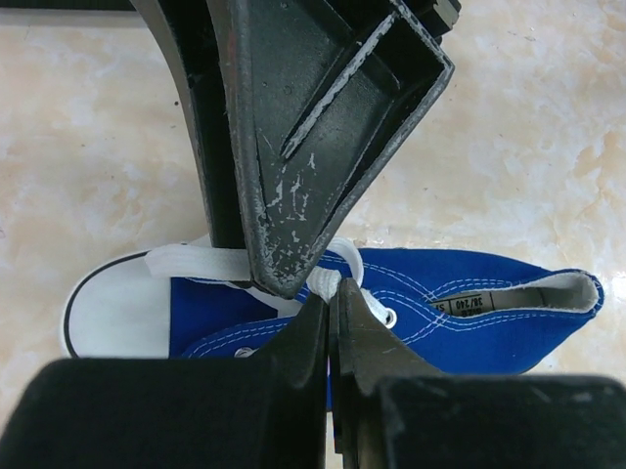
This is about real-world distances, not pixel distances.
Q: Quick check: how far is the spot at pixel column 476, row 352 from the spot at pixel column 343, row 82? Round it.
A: That's roughly 0.15 m.
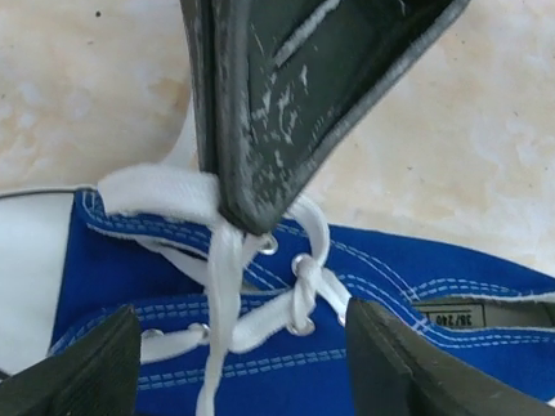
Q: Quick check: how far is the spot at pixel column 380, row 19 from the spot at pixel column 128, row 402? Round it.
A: That's roughly 0.11 m.
